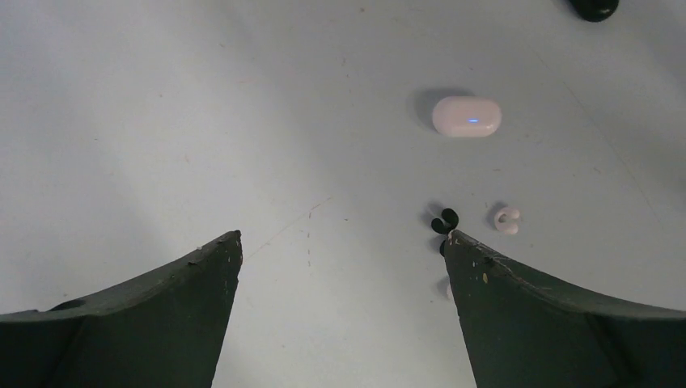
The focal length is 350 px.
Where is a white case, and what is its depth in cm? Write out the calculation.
Position in the image: (467, 115)
Opposite edges: (432, 116), (501, 116)
Apparent span = 501 - 432 = 69 px
Physical span ≈ 6.7 cm
Depth = focal length * physical span / apparent span = 350 * 6.7 / 69 = 34.0 cm
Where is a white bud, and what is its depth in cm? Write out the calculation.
Position in the image: (507, 218)
Opposite edges: (504, 232), (508, 206)
Apparent span = sqrt((508 - 504)^2 + (232 - 206)^2) = 26 px
Physical span ≈ 2.6 cm
Depth = focal length * physical span / apparent span = 350 * 2.6 / 26 = 35.0 cm
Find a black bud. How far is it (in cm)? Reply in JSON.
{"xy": [449, 218], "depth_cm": 33.9}
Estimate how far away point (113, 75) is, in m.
0.328
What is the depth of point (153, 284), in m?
0.089
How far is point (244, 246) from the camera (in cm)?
32.7
